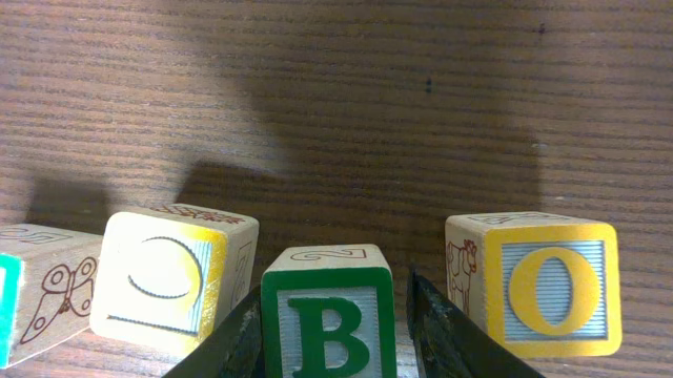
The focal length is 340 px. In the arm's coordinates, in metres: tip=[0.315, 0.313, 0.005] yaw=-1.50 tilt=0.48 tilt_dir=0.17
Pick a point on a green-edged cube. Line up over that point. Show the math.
Green-edged cube: at (25, 294)
Spot straight below the gripper: (332, 312)
Gap right in the image ≈ -0.074 m
Gap up in the image ≈ 0.007 m
Image right, in the arm's axes = (cos(yaw), sin(yaw)) = (cos(-1.50), sin(-1.50)) = (0.071, -0.997)
Image up, in the arm's axes = (-sin(yaw), cos(yaw)) = (0.997, 0.071)
Move = gap right * image right + gap up * image up = -0.074 * (0.071, -0.997) + 0.007 * (0.997, 0.071) = (0.002, 0.074) m
New position = tip + move = (0.315, 0.313) + (0.002, 0.074) = (0.317, 0.387) m
Distance to move = sqrt(0.002^2 + 0.074^2) = 0.074 m
Lined up to begin with (within 0.02 m)? 0.074 >= 0.02, so no
